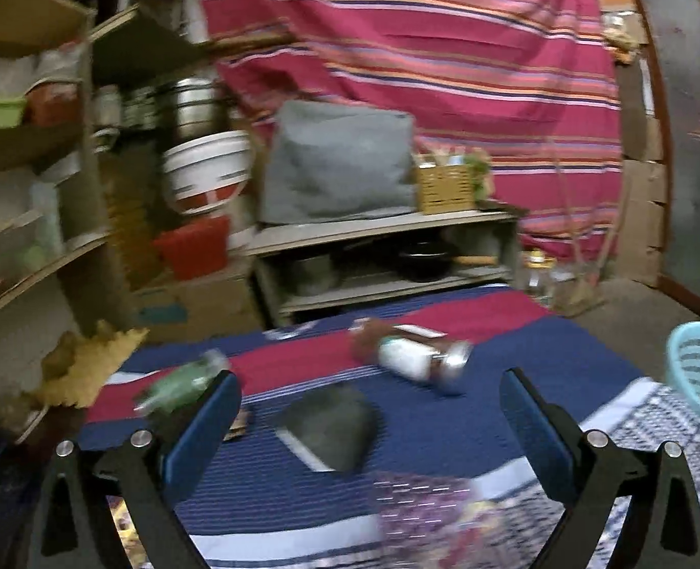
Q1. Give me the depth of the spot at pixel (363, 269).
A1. 105.7 cm

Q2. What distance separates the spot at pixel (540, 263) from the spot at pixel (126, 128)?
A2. 152.9 cm

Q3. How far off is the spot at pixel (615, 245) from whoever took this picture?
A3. 128.1 cm

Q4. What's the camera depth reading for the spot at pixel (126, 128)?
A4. 74.1 cm

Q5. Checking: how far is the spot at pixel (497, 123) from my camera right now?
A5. 106.4 cm

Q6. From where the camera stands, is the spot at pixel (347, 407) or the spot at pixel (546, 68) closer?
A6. the spot at pixel (347, 407)

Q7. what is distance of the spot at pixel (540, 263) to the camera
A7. 102.9 cm

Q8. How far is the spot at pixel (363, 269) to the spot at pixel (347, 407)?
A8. 81.3 cm

